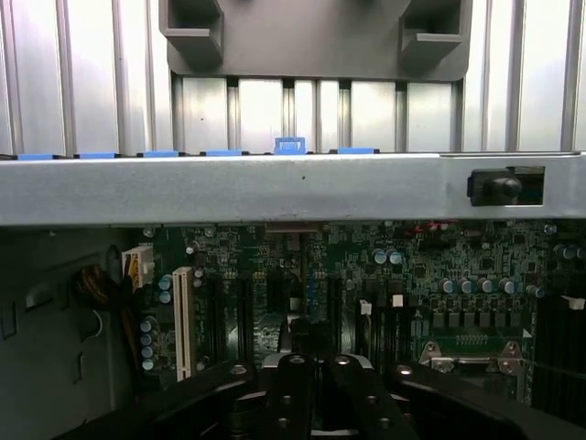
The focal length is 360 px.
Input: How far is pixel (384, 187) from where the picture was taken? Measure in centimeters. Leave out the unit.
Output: 9.1
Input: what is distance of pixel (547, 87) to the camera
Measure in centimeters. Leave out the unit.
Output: 25.2
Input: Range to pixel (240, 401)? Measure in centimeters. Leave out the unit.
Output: 9.8
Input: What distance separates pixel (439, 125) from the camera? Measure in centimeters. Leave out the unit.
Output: 25.6
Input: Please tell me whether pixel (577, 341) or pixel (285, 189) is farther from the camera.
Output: pixel (577, 341)
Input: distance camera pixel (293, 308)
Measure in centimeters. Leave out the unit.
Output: 24.7
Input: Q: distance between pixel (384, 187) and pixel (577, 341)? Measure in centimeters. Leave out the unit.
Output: 24.7
